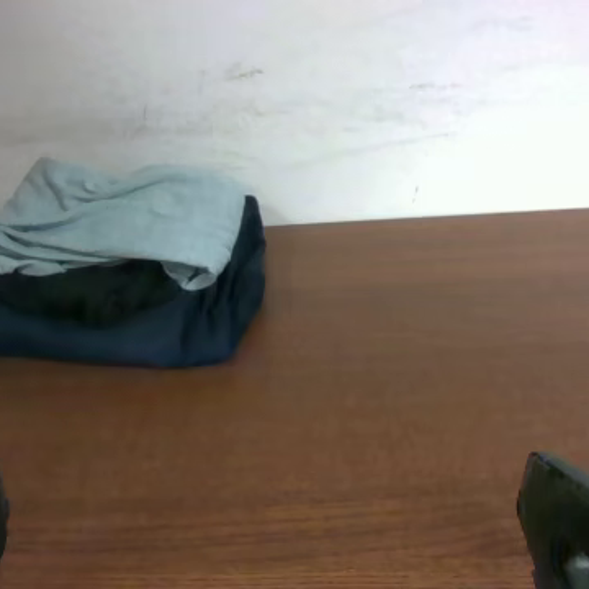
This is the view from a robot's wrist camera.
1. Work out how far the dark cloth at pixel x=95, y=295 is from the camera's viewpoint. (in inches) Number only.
16.0
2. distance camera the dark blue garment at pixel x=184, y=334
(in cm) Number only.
39.6
